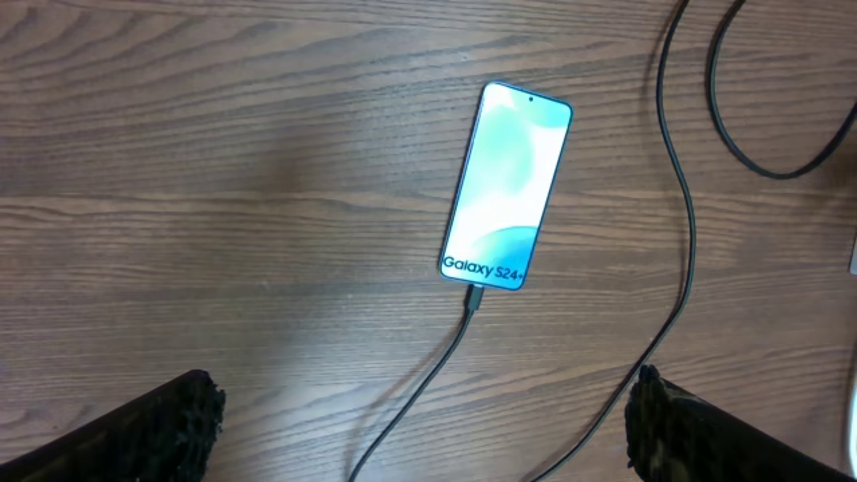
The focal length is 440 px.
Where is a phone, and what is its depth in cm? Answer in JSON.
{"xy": [522, 125], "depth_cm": 34.0}
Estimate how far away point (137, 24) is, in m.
0.289
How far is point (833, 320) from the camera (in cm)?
45.1
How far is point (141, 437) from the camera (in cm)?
7.2
